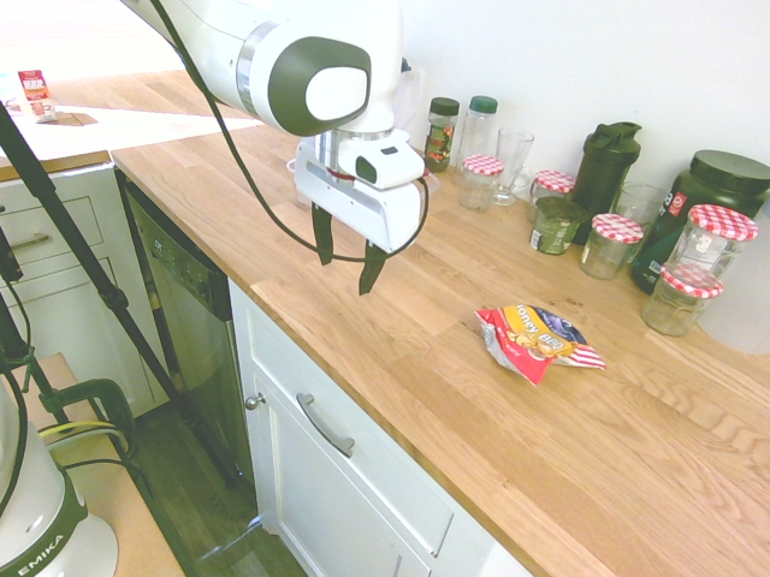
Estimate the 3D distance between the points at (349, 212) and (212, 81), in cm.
20.0
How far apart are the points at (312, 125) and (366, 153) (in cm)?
8.7
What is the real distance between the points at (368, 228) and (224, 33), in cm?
24.0
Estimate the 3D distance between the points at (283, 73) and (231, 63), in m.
0.066
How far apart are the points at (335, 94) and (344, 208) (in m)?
0.174
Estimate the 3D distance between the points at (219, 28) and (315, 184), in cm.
21.0
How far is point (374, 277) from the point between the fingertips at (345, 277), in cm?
6.0
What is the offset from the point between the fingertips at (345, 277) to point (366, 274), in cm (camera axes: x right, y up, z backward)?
3.1, 0.2, 5.7
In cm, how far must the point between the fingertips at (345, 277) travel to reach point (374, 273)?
6.5
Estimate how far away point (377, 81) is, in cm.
46.1
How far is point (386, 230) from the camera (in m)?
0.524
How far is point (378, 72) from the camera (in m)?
0.456
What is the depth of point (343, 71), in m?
0.405
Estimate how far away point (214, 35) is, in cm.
42.5
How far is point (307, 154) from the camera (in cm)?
58.6
